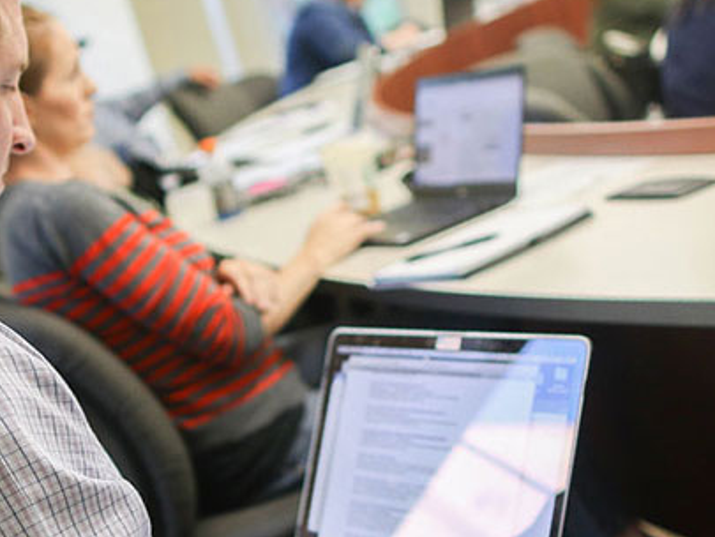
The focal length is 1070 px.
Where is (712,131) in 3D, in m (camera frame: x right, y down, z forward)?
(0.65, -0.25, 2.02)

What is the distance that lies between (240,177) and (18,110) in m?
1.95

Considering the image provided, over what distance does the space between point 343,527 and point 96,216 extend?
776 mm

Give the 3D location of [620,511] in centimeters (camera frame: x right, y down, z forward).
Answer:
(49, 46, 206)

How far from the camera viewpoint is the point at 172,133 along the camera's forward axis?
24.9ft

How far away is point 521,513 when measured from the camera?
3.65ft

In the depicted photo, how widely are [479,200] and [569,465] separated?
1.11m

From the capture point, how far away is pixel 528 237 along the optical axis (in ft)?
5.68

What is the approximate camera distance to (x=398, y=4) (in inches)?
344

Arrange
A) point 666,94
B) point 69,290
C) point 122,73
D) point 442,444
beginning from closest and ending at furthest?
point 442,444 < point 69,290 < point 666,94 < point 122,73

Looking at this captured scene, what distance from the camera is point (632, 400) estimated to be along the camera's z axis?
2098 mm

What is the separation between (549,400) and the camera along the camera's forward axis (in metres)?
1.13

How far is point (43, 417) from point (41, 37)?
1.27 metres

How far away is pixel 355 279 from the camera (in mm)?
1863

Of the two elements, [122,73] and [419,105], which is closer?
[419,105]

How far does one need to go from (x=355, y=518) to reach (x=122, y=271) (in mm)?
722

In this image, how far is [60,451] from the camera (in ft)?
2.95

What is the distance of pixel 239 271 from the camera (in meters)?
2.04

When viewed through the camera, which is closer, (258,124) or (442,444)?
(442,444)

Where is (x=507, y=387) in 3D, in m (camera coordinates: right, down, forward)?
(0.16, 0.13, 1.16)

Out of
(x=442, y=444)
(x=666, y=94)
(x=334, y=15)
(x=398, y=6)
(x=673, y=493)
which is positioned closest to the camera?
(x=442, y=444)

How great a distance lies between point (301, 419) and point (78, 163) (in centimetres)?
70

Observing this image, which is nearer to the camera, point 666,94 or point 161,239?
point 161,239
